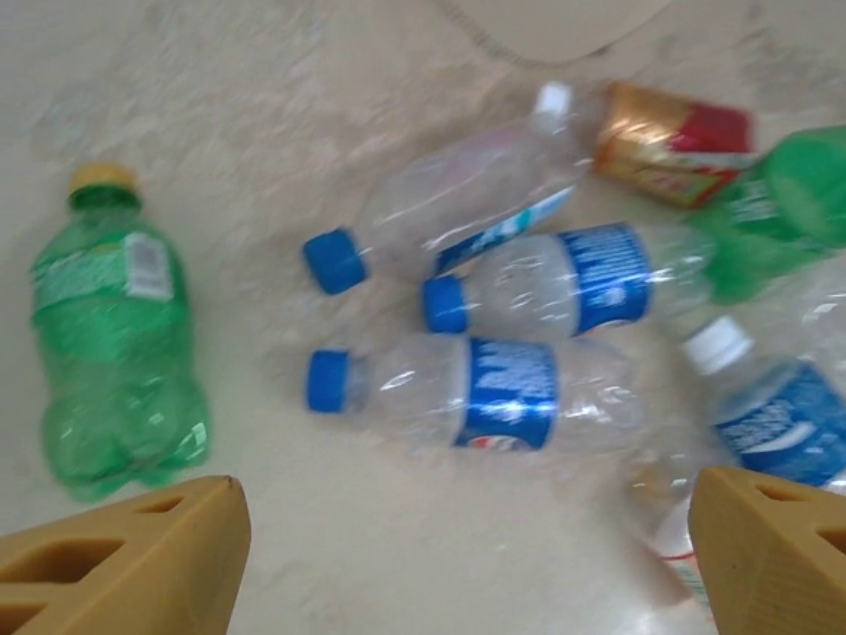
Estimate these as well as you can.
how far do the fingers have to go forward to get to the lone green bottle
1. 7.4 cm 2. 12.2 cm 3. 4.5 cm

2.

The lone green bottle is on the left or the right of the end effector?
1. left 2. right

1.

